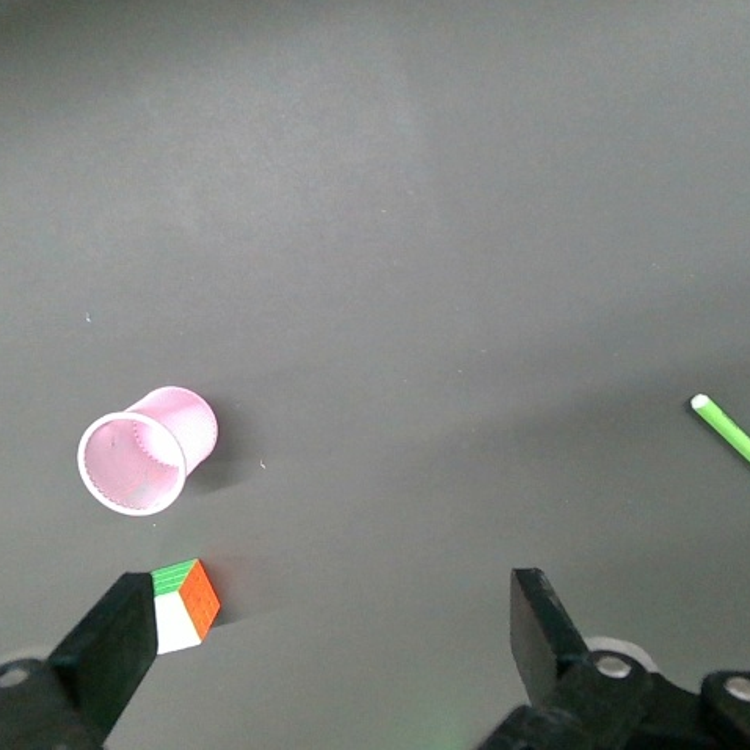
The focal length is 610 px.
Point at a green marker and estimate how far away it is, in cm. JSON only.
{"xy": [702, 404], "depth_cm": 53.0}
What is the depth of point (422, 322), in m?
0.540
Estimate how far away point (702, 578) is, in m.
0.581
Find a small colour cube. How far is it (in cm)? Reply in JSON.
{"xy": [182, 589], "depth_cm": 56.3}
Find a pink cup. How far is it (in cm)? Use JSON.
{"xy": [137, 455], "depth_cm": 54.9}
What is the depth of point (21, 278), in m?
0.555
